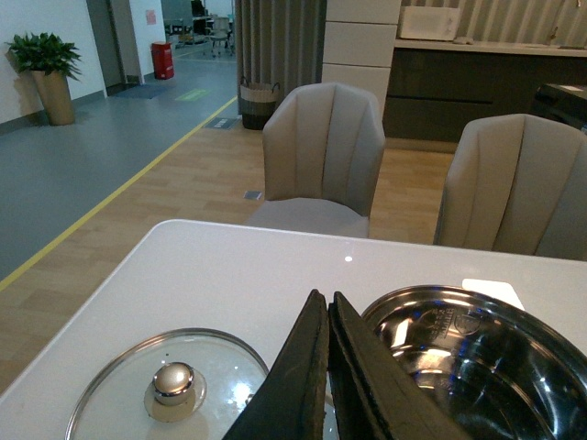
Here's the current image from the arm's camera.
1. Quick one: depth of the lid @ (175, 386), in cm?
~39.9cm
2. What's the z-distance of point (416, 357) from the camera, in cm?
~42.8cm
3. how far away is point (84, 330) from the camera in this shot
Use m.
~0.553m
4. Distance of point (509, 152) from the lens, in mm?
~1076mm
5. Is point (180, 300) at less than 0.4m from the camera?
no
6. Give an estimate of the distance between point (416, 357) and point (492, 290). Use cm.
~32.9cm
